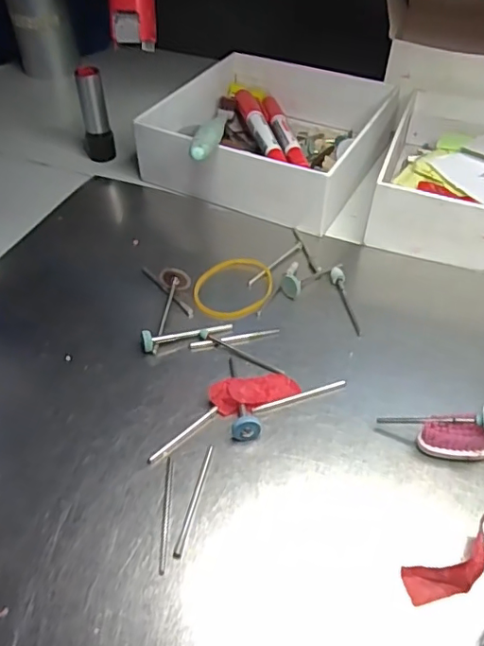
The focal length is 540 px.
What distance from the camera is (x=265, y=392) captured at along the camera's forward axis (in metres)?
0.233

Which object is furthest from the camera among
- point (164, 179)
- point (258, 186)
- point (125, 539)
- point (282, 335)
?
point (164, 179)

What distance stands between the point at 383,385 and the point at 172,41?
1.240ft

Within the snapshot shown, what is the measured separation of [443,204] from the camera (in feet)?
0.920

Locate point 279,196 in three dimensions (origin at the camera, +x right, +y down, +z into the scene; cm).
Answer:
(2.2, -7.4, 31.5)

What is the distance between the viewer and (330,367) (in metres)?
0.245

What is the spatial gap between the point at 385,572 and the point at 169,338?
134mm

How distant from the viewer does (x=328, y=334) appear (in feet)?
0.856

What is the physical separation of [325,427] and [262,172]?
159 mm

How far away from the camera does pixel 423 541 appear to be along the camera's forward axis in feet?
0.625

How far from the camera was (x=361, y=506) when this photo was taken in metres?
0.201

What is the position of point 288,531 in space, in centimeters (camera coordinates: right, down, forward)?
(1.7, 7.6, 19.5)

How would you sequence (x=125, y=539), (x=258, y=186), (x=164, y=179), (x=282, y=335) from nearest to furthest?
1. (x=125, y=539)
2. (x=282, y=335)
3. (x=258, y=186)
4. (x=164, y=179)

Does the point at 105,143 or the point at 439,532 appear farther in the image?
the point at 105,143

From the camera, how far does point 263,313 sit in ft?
0.892

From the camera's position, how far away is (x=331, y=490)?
0.206 m

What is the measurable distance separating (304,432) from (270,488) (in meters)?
0.029

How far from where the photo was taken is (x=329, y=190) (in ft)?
0.984

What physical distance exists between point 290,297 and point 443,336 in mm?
78

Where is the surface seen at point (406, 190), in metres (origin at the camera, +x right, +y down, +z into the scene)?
(0.087, -0.070, 0.282)

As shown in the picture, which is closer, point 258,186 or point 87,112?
point 258,186

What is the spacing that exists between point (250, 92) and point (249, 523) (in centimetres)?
33.2

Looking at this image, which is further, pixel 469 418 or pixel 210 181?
pixel 210 181
